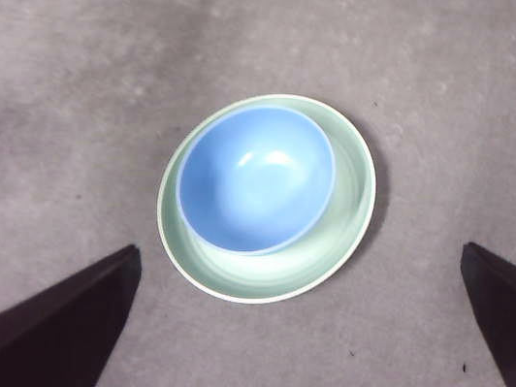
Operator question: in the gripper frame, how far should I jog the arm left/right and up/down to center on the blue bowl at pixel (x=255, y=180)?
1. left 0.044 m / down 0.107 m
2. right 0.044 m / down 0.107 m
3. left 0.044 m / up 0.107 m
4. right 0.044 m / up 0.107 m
1
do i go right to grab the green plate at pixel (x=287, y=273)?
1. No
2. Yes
1
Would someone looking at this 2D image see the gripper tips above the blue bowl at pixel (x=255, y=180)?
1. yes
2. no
2
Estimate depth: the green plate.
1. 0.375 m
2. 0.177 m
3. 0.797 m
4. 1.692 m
1
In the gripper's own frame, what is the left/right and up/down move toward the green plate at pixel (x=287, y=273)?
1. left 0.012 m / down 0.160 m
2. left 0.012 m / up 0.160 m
1
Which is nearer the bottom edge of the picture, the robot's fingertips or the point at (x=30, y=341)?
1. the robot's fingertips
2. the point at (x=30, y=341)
2
